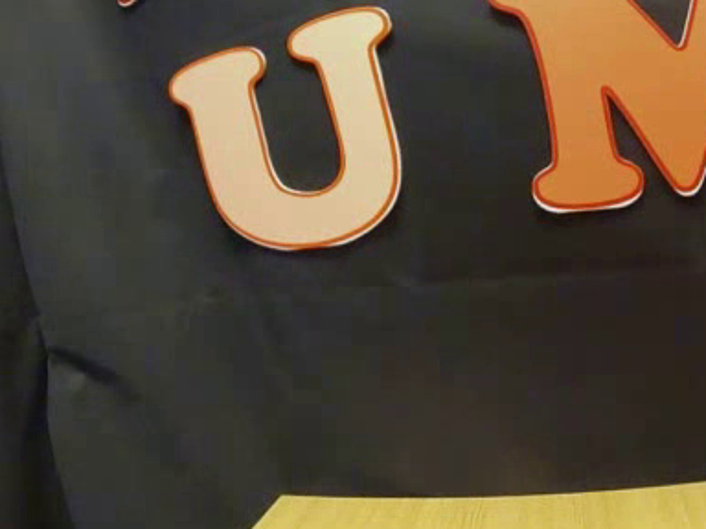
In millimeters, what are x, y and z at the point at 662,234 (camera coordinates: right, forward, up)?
(346, 595, 49)

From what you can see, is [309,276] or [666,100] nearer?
[666,100]

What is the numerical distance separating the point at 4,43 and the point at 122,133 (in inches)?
12.91

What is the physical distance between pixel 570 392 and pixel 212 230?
1.634 ft

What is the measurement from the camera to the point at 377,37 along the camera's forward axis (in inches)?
25.51

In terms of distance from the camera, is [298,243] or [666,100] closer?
[666,100]

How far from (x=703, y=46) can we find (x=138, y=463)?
0.932 m

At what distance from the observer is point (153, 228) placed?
2.487ft

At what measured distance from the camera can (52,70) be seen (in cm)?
77.3

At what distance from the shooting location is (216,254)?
2.438ft

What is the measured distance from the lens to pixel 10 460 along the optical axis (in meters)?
0.663

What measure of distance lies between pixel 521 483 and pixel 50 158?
32.60 inches

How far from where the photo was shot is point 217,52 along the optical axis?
0.713 m

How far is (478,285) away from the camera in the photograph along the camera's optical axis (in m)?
0.662

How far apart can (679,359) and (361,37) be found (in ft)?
1.840

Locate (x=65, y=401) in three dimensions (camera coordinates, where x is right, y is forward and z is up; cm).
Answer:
(-41.1, 74.6, -21.4)

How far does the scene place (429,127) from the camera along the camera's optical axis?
25.67 inches

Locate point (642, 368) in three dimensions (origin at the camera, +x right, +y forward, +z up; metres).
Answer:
(0.342, 0.621, -0.125)

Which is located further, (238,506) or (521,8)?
(238,506)

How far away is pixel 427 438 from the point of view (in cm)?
69.8

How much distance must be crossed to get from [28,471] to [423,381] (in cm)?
56.4
